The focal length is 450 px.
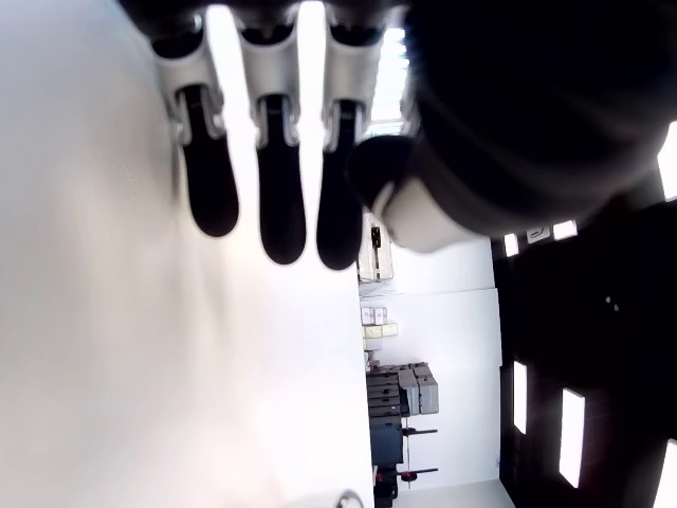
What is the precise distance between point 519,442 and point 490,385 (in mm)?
682

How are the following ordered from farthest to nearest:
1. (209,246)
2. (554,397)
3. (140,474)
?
(554,397) → (209,246) → (140,474)

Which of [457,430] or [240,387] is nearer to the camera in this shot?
[240,387]

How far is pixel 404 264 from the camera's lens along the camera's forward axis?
416.7 cm

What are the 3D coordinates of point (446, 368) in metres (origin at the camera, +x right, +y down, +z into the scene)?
(1.067, 1.085, 4.083)

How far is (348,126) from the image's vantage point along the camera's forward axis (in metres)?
0.11

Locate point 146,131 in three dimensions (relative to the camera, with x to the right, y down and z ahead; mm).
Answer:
(-43, -28, 90)

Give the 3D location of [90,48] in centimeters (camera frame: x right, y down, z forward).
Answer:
(-4.7, -4.0, 6.6)

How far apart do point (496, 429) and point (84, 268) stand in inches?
182.29

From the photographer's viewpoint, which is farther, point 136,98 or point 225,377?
point 225,377

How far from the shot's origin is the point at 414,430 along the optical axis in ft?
12.99

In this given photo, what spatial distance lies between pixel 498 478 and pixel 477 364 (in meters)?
1.37

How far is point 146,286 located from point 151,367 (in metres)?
0.02

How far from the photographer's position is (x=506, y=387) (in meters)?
3.99

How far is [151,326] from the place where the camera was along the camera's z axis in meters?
0.09

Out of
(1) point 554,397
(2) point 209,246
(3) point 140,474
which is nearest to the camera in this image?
(3) point 140,474

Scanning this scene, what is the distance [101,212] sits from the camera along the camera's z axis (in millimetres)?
72

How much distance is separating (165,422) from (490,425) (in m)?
4.57

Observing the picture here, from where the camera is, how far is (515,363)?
3.94m

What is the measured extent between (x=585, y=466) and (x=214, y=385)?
343.2cm

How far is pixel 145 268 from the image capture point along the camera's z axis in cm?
8.7

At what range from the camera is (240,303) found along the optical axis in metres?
0.14

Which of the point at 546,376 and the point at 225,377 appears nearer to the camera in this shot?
the point at 225,377
